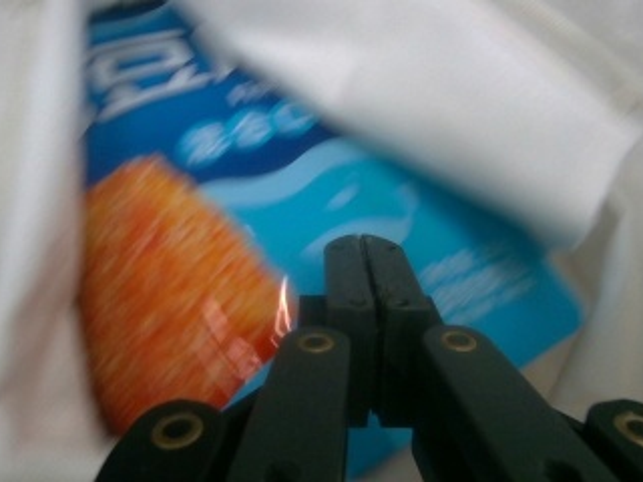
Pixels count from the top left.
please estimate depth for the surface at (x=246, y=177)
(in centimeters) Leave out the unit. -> 12.5
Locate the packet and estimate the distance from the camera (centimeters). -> (x=195, y=272), 11.2 centimetres
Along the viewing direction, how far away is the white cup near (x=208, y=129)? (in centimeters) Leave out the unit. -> not in frame
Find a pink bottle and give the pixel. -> pink bottle not found
